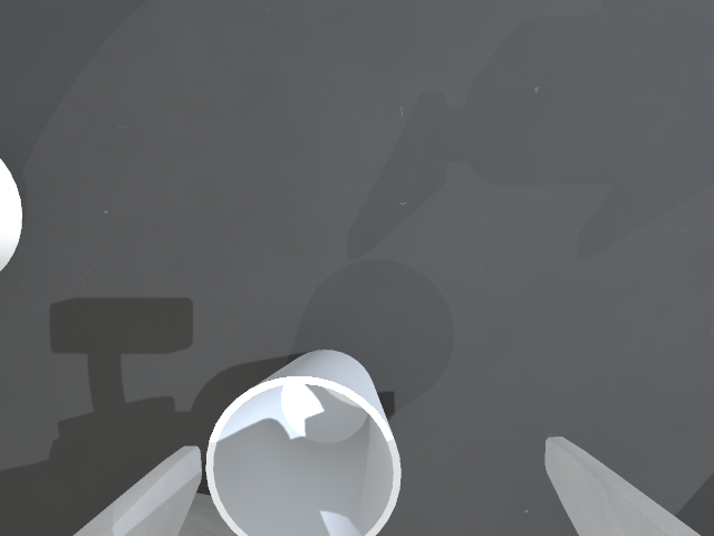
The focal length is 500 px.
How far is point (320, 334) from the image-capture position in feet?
0.91

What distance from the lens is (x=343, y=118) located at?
0.26 m

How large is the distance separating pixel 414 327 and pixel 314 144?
0.11 metres

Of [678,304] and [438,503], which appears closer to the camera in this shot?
[678,304]

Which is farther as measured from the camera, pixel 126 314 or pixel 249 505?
pixel 126 314

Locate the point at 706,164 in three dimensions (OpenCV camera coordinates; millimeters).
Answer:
(176, -52, 254)

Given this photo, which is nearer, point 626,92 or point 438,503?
point 626,92

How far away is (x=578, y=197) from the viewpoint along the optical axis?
0.851 feet

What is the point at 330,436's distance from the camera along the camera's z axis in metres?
0.28

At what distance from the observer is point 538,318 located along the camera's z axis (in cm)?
26.8

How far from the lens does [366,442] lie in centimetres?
25.7

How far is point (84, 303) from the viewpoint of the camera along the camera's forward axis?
0.925ft

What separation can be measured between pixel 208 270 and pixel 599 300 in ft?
0.69

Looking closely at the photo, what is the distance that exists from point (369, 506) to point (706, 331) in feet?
0.65

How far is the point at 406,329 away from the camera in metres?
0.27

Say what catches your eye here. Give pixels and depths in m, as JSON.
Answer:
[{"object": "cup", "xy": [306, 453], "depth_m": 0.267}]

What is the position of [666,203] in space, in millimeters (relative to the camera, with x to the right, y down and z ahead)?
(158, -33, 257)

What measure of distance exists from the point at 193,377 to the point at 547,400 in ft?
0.64
